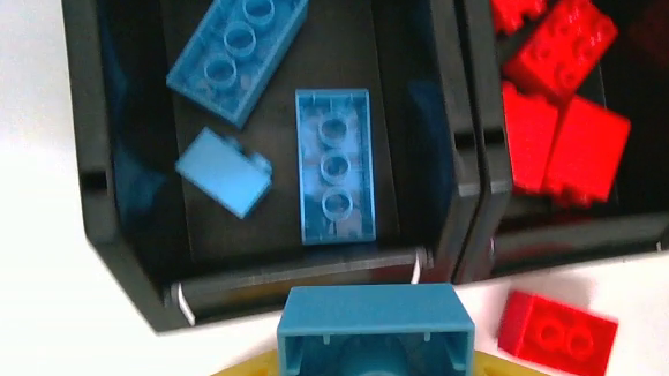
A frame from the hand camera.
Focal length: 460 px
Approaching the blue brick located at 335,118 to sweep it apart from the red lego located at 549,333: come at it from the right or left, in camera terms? Right.
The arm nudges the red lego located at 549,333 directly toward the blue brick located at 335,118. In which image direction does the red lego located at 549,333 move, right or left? Left.
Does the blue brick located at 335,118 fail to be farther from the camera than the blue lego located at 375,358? No.
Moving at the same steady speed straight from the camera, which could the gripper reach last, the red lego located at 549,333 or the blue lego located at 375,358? The red lego.
